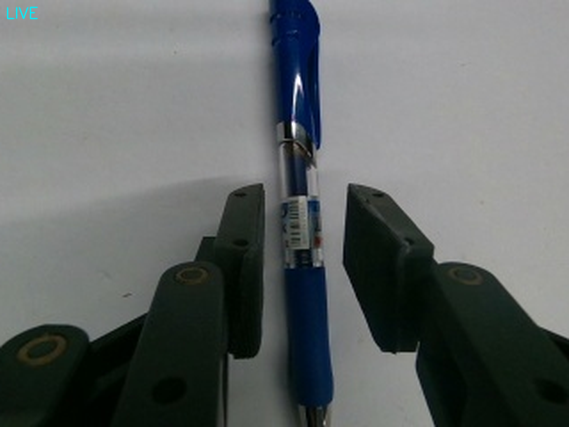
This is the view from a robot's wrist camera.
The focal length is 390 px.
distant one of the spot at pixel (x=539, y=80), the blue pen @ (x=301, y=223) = The spot at pixel (x=539, y=80)
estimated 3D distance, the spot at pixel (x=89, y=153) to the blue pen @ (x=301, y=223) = 6 centimetres
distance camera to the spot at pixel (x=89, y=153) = 10 centimetres
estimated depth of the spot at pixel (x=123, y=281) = 10 centimetres
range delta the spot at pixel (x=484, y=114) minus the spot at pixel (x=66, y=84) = 4 centimetres
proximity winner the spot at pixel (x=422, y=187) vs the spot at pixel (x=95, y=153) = The spot at pixel (x=95, y=153)
